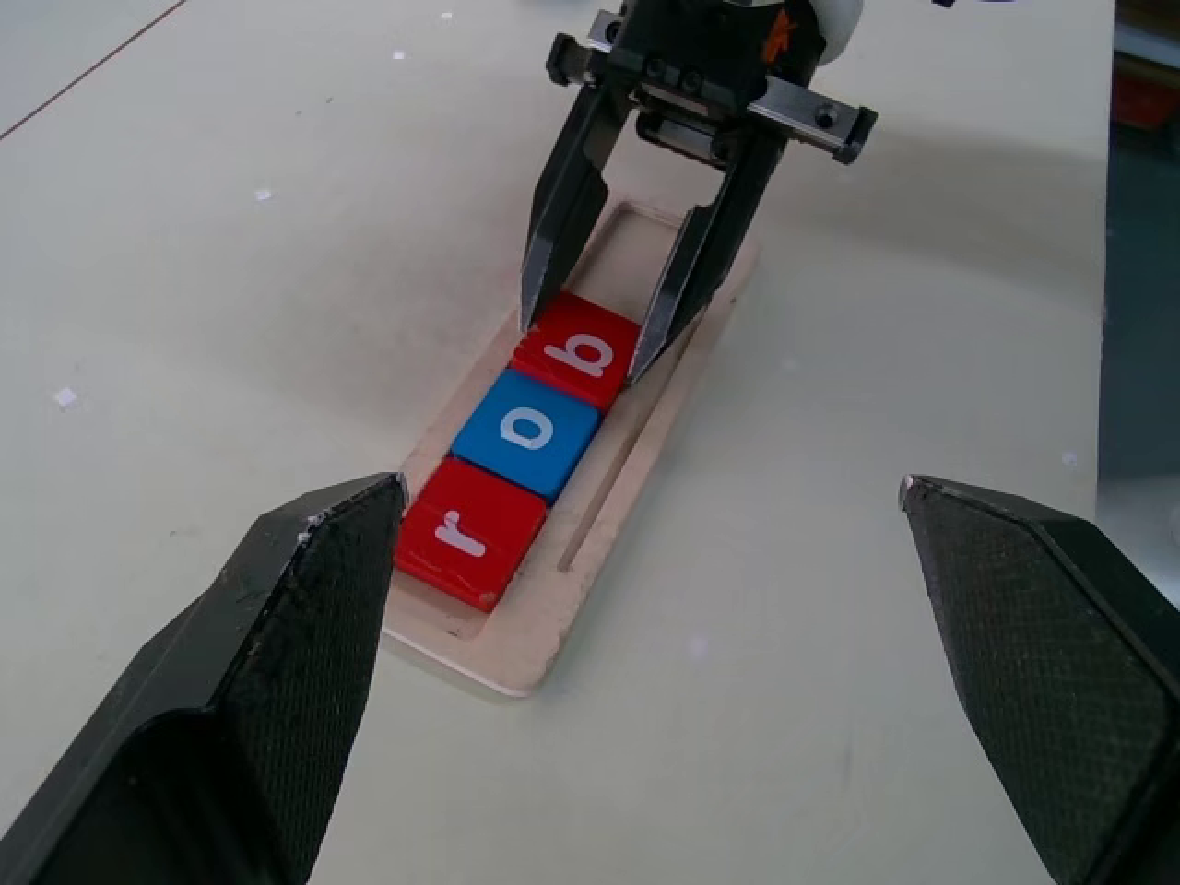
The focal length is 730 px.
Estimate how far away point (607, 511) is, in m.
0.194
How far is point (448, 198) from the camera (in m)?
0.255
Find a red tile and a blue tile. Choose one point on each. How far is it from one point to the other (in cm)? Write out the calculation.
Red tile: at (469, 530), depth ≈ 18.3 cm
Blue tile: at (530, 432), depth ≈ 19.9 cm
Difference across the image ≈ 2.9 cm
Depth difference = 19.9 - 18.3 = 1.6 cm
Distance = √(difference across the image² + depth difference²) = √(2.9² + 1.6²) = 3.3 cm
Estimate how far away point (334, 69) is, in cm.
28.6
